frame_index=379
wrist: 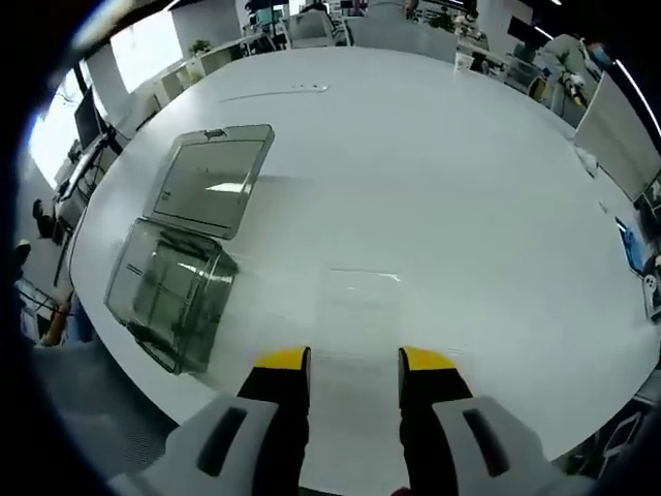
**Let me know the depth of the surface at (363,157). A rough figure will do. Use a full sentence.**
The camera sees the surface at (363,157) at a depth of 0.26m.

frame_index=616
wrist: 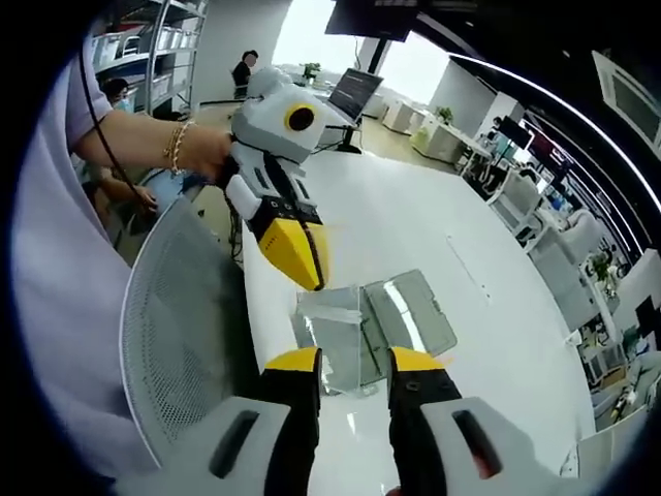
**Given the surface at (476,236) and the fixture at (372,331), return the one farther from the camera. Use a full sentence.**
Checking the surface at (476,236) against the fixture at (372,331), the farther from the camera turns out to be the surface at (476,236).

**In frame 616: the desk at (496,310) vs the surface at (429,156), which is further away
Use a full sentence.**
Of the desk at (496,310) and the surface at (429,156), the one with the larger depth is the surface at (429,156).

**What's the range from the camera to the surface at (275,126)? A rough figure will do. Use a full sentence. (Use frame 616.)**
The image puts the surface at (275,126) at a depth of 0.15m.

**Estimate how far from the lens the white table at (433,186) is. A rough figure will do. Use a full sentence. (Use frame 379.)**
The depth of the white table at (433,186) is 0.24m.

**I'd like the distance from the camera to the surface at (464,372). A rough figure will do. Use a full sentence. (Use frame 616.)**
The surface at (464,372) lies at roughly 0.36m from the camera.

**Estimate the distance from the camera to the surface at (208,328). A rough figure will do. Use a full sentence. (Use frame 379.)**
Relative to the camera, the surface at (208,328) sits at a depth of 0.15m.

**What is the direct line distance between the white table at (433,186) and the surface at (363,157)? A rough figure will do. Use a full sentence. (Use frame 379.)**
Measured point to point, the white table at (433,186) and the surface at (363,157) are 0.09m apart.

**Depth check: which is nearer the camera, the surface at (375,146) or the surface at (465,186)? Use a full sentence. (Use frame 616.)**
Between the surface at (375,146) and the surface at (465,186), the one that comes first in depth is the surface at (465,186).

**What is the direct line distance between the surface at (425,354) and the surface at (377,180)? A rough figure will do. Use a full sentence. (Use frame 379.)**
A string stretched from the surface at (425,354) to the surface at (377,180) would measure 0.20m.

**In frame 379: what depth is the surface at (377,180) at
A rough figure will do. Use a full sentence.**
The depth of the surface at (377,180) is 0.24m.

